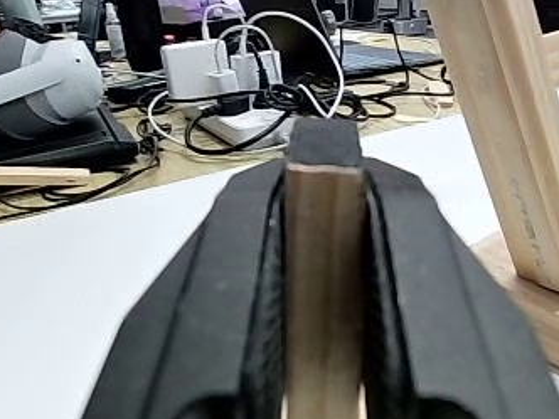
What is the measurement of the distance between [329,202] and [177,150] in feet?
1.442

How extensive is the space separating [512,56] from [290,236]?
0.130 meters

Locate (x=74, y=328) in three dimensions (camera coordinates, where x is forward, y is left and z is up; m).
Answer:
(0.247, 0.091, -0.053)

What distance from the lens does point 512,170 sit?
18.9 centimetres

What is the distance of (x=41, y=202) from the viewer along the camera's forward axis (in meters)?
0.434

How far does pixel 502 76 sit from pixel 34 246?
0.909 feet

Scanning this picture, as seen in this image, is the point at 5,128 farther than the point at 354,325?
Yes

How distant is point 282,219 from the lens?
79 mm

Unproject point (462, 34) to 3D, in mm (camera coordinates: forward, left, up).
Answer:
(174, -66, 64)

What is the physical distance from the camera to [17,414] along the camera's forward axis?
20.6cm

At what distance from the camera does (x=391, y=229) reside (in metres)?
0.070

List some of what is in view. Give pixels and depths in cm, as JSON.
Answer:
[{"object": "thin wooden slat", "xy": [325, 414], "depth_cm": 9.2}]

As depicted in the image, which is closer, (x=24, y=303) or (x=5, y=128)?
(x=24, y=303)

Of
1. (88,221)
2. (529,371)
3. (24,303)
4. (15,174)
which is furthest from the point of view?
(15,174)

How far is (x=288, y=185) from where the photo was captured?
0.076 meters

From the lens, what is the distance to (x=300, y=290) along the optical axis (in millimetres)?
81

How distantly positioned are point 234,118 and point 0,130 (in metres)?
0.228

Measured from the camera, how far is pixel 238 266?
0.220ft
